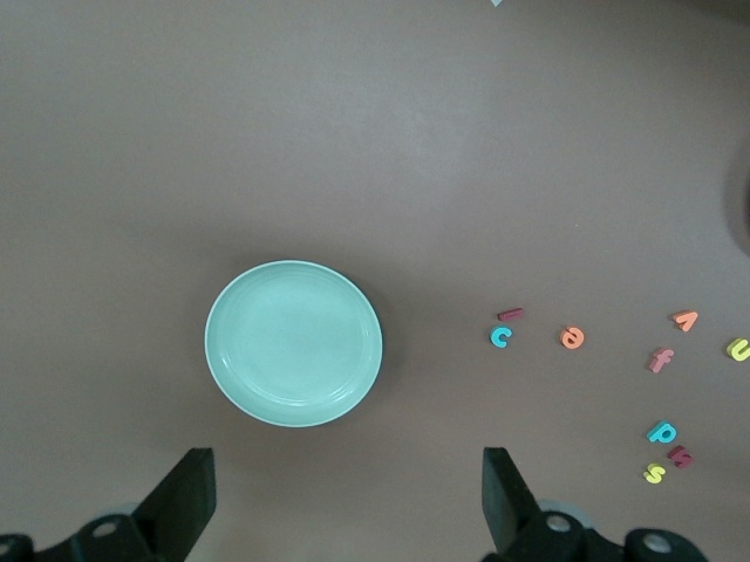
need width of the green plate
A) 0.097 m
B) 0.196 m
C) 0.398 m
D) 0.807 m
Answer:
B) 0.196 m
